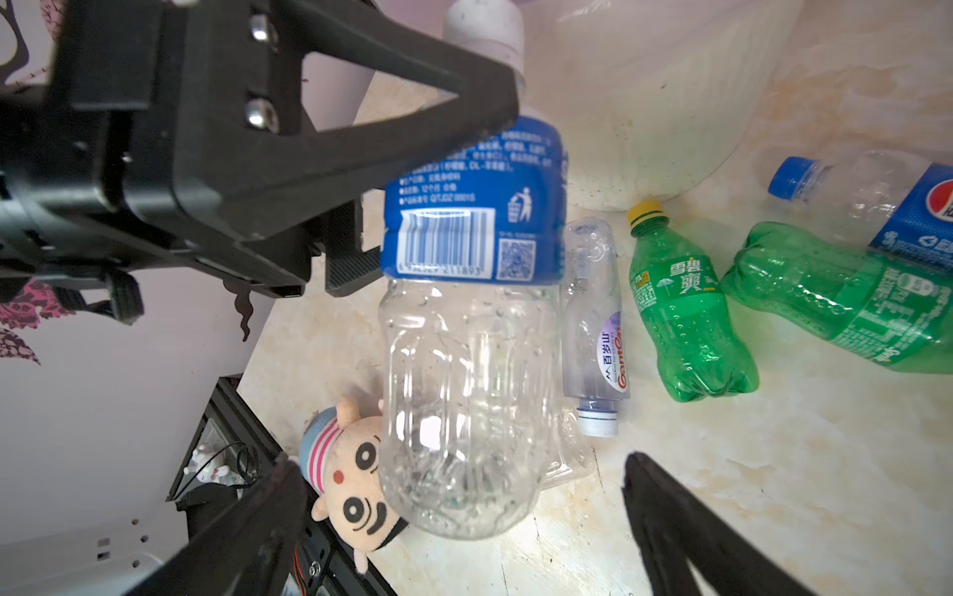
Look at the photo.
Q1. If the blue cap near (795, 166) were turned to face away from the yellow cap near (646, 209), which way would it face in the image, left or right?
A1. right

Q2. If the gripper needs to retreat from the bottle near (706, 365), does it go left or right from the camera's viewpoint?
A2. left

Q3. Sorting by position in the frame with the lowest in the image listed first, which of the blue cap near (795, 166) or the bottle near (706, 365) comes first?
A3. the bottle

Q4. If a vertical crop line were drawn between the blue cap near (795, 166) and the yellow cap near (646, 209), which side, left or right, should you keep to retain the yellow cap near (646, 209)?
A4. left

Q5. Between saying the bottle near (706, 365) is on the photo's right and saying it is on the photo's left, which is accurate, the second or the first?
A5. the first

